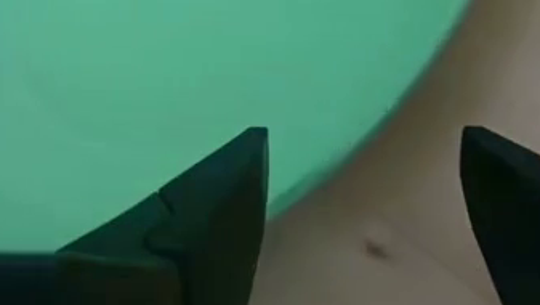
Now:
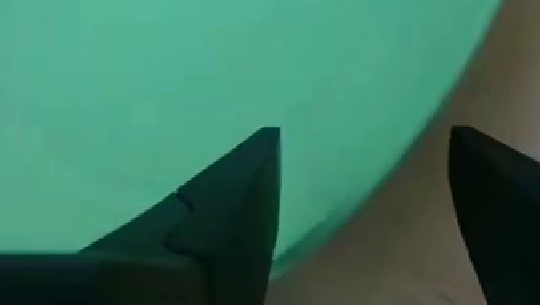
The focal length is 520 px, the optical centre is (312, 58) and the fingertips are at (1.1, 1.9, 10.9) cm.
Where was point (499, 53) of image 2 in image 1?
[469, 34]
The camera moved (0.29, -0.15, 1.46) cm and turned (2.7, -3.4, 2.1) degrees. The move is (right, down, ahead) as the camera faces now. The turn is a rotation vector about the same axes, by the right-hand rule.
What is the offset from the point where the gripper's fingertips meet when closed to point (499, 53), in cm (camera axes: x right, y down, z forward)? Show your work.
Match in image 1: (469, 34)
Lens distortion: small
Corrected for the turn = (469, 34) rotated by (-2.7, 3.4, -2.1) degrees = (503, 52)
Shift in x = 503 − 499 = 4 px, too small to triangulate
Depth ≈ 10.7 cm
Right of the camera = (x − centre x) × depth / focal length = (499 − 312) × 10.7 / 520 = 3.8 cm
Down from the camera = (y − centre y) × depth / focal length = (53 − 58) × 10.7 / 520 = -0.1 cm
Offset = (right, down, depth) − fingertips = (3.8, -0.1, 10.7) − (1.1, 1.9, 10.9) = (2.7, -2.0, -0.2) cm
If I closed now, would that point be between the fingertips? no
